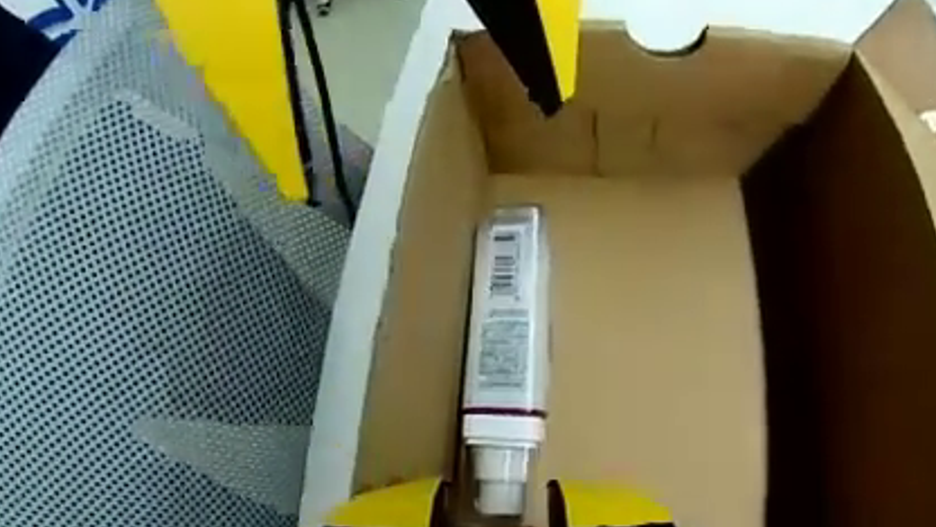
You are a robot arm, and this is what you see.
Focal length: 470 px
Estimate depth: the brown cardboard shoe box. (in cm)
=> roughly 15.5 centimeters
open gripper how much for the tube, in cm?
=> roughly 3.0 centimeters
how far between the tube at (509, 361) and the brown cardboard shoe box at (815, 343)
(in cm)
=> roughly 12.2 centimeters
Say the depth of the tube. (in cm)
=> roughly 16.0 centimeters
